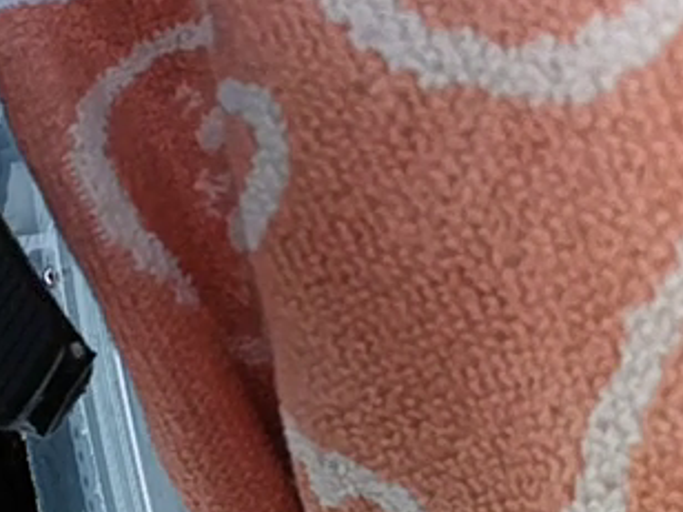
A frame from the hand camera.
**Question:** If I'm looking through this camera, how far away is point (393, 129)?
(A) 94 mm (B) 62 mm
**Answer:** B

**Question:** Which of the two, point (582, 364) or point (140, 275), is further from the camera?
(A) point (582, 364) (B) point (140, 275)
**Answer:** B

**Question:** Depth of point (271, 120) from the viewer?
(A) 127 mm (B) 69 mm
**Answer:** B

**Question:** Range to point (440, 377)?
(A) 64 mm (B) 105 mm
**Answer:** A

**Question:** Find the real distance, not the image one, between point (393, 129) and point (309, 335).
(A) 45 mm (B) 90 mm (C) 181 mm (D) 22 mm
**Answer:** D

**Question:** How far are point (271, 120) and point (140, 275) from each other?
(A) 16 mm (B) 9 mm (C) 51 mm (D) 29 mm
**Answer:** D

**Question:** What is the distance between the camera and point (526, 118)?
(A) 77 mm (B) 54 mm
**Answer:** B

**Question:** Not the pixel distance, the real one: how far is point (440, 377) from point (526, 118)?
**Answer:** 23 mm

